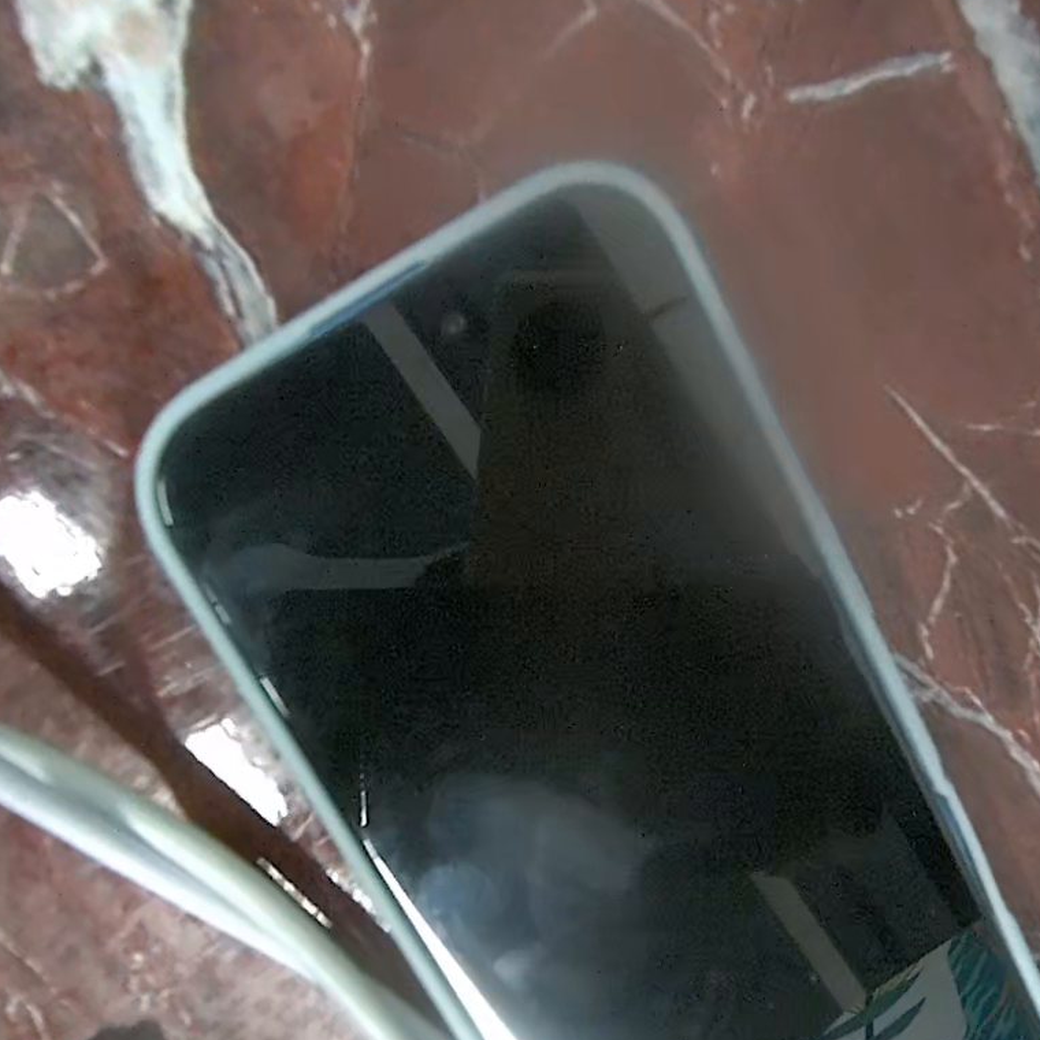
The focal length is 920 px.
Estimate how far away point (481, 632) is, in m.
0.13
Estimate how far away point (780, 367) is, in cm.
12.4
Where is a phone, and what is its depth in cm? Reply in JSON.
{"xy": [486, 523], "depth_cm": 12.4}
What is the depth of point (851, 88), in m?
0.12
